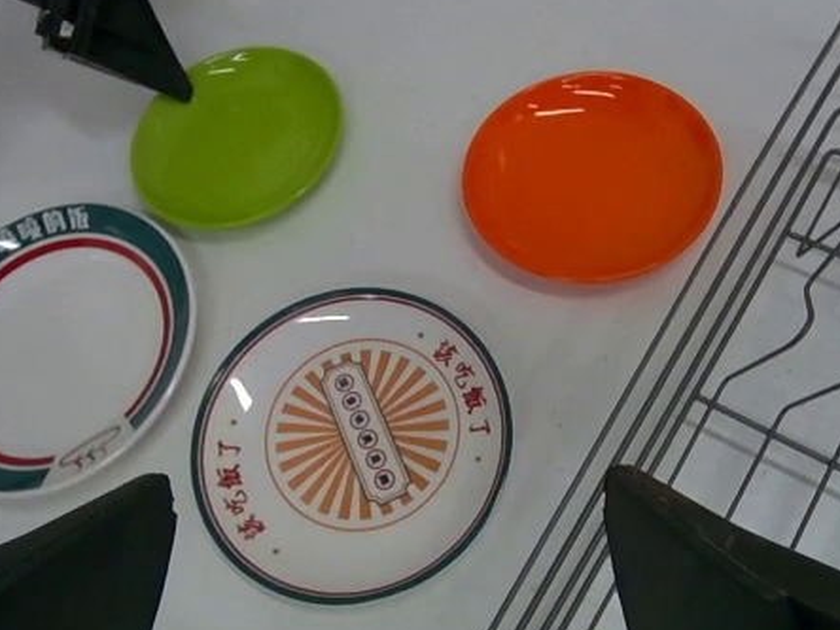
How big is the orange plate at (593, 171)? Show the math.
True span ≈ 14.9 cm
Edges: (464, 176), (721, 176)
Span in pixels = 721 − 464 = 257 px
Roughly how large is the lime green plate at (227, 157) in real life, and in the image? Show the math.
True span ≈ 15.0 cm
Edges: (132, 172), (340, 103)
Span in pixels = √((340 − 132)² + (172 − 103)²) = 219 px
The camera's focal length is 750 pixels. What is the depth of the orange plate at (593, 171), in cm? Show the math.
Distance from the camera = focal length × true span / span in pixels = 750 × 14.9 / 257 = 43.5 cm
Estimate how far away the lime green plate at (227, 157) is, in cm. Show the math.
Distance from the camera = focal length × true span / span in pixels = 750 × 15.0 / 219 = 51.4 cm
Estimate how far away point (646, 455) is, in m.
0.390
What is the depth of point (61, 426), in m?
0.457
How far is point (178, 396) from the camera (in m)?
0.451
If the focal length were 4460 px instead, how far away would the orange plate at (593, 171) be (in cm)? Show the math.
Distance from the camera = focal length × true span / span in pixels = 4460 × 14.9 / 257 = 258.6 cm
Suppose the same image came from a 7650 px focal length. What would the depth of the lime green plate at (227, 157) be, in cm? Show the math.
Distance from the camera = focal length × true span / span in pixels = 7650 × 15.0 / 219 = 524.0 cm
